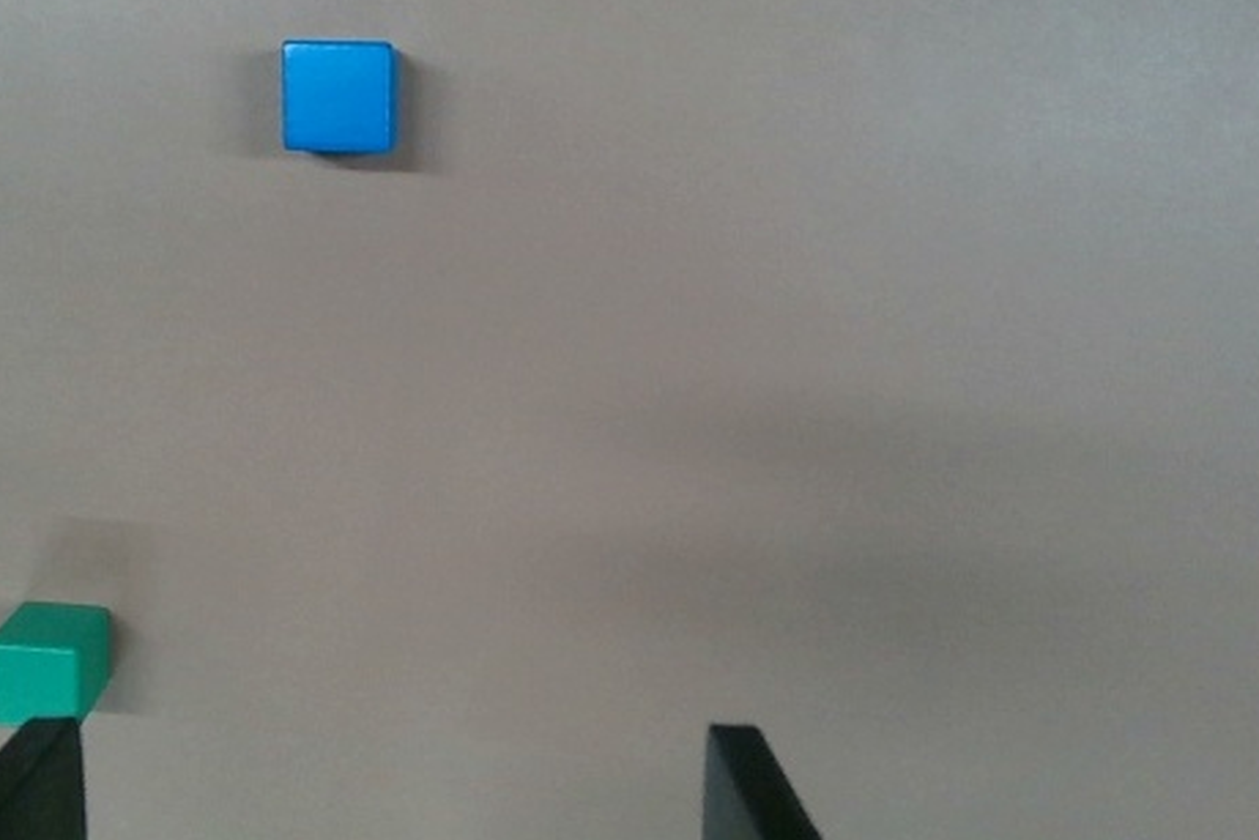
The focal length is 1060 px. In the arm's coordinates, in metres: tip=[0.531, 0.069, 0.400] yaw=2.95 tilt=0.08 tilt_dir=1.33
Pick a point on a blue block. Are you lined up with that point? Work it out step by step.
Blue block: at (338, 80)
Spot straight below the gripper: (449, 326)
Error right in the picture ≈ -0.051 m
Error up in the picture ≈ 0.125 m
Picture right, in the arm's axes = (cos(yaw), sin(yaw)) = (cos(2.95), sin(2.95)) = (-0.982, 0.190)
Picture up, in the arm's axes = (-sin(yaw), cos(yaw)) = (-0.190, -0.982)
Move = error right × picture right + error up × picture up = -0.051 × (-0.982, 0.190) + 0.125 × (-0.190, -0.982) = (0.026, -0.132) m
Target = tip + move = (0.531, 0.069) + (0.026, -0.132) = (0.557, -0.063) m
Distance to move = √(0.026² + (-0.132)²) = 0.135 m
Lined up (within 0.02 m)? 0.135 ≥ 0.02, so no
